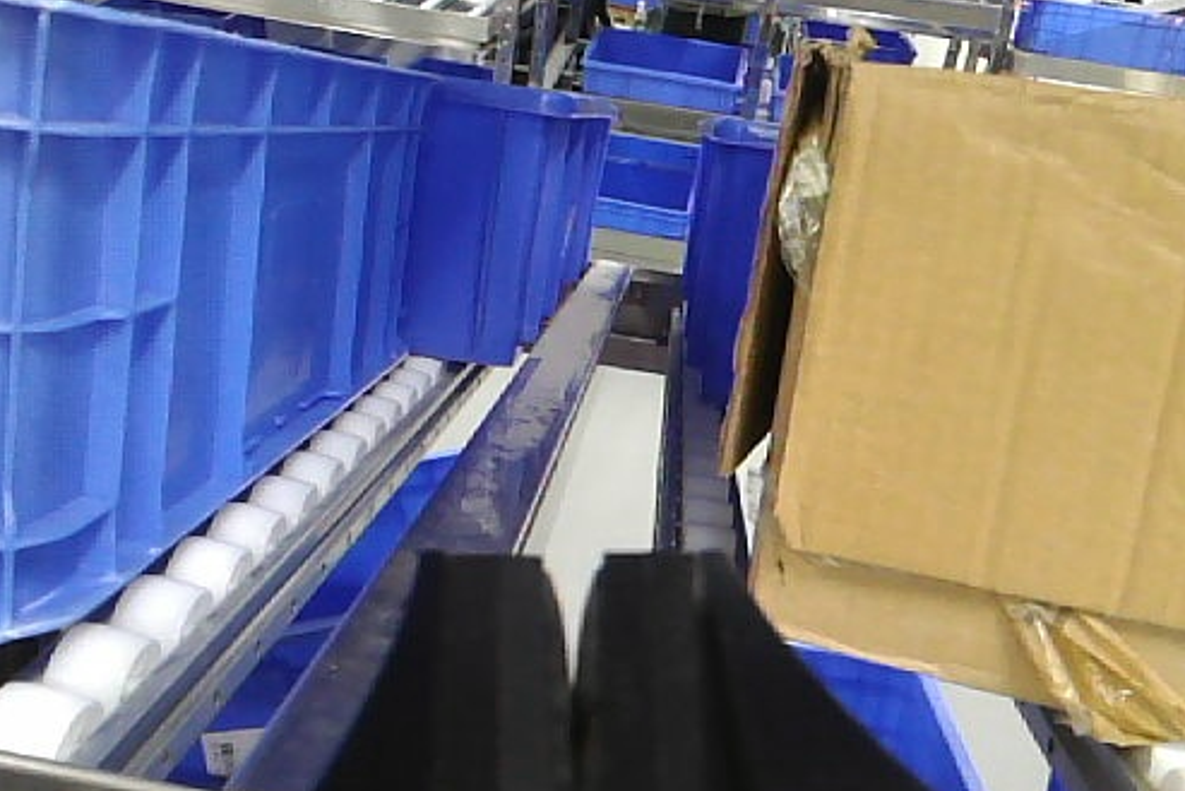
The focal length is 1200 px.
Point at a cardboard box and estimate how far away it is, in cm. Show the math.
Location: (1049, 381)
Opposite edges: (1019, 696), (1105, 94)
Apparent size = √((1105 - 1019)² + (696 - 94)²) = 608 px
Real size ≈ 18.7 cm
Depth = focal length × real size / apparent size = 1200 × 18.7 / 608 = 36.9 cm
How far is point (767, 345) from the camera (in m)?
0.41
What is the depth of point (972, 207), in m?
0.36
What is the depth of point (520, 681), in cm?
8.9
